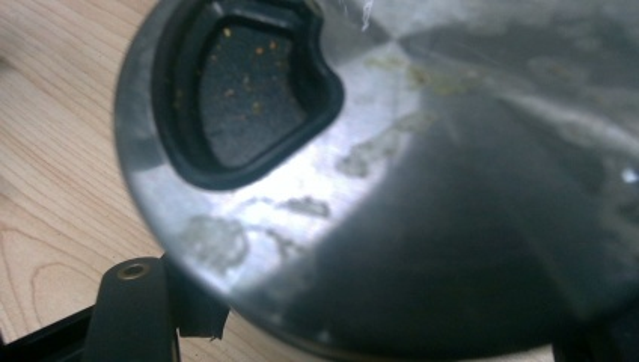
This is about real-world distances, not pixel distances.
* **line length pixel (89, 150) to pixel (24, 210):** 36 mm
* **range to pixel (127, 80):** 163 mm
* **distance camera to pixel (24, 210):** 140 mm
* **pixel (35, 104) camera range:** 169 mm
* **camera-to-pixel (51, 276) distance:** 126 mm
* **line length pixel (127, 80) to pixel (35, 104):** 53 mm
* **deeper object, pixel (109, 38) vs pixel (85, 251):** pixel (109, 38)
* **depth reading for pixel (89, 150):** 154 mm
